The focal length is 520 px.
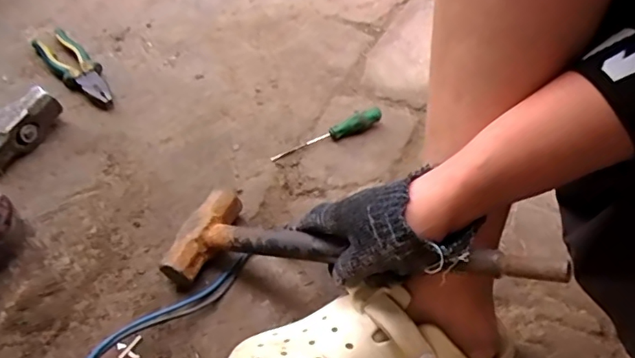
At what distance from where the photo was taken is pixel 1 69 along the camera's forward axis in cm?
74.0

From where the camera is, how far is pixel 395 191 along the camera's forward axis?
0.357m

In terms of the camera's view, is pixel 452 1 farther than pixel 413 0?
No

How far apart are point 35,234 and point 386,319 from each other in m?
0.400

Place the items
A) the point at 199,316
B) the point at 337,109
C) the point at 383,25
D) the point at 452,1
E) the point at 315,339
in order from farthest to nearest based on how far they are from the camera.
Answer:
1. the point at 383,25
2. the point at 337,109
3. the point at 199,316
4. the point at 315,339
5. the point at 452,1

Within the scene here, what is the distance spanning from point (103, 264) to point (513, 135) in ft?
1.394

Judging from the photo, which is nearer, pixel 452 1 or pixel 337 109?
pixel 452 1

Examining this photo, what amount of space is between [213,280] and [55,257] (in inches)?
6.81

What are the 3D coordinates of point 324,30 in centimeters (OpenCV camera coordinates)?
(1.1, -22.2, 78.4)

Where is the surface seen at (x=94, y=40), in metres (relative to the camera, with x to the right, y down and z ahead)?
(-0.335, -0.208, 0.786)

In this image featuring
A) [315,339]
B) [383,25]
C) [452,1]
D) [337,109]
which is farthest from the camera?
[383,25]

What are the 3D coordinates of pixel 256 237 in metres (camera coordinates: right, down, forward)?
(-0.055, 0.053, 0.476)

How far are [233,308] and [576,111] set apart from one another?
347 millimetres

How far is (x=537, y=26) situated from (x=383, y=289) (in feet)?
0.713

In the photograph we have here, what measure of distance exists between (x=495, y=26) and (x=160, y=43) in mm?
572

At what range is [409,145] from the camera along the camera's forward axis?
647 mm

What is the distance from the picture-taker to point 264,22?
798 millimetres

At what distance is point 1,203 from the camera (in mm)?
529

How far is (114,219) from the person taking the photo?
22.83 inches

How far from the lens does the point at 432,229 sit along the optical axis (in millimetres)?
342

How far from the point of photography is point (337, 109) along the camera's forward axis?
680mm

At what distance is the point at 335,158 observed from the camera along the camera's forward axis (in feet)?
2.071

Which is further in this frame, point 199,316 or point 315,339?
point 199,316
